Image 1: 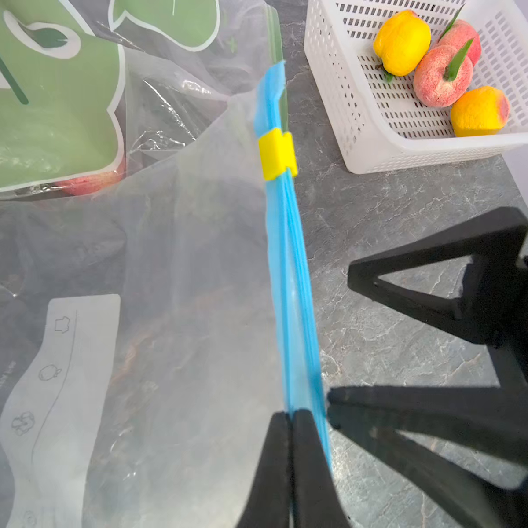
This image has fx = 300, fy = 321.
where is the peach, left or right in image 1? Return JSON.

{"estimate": "right"}

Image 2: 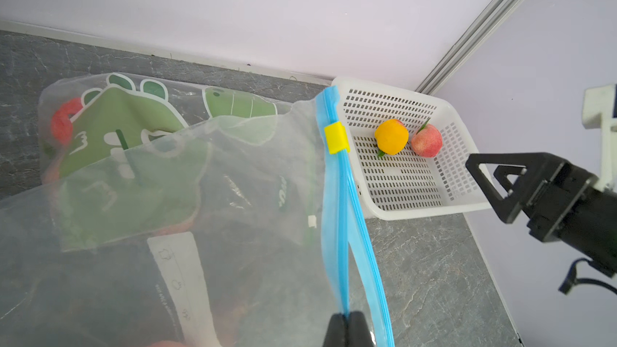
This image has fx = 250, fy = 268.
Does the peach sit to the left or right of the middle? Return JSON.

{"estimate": "right"}

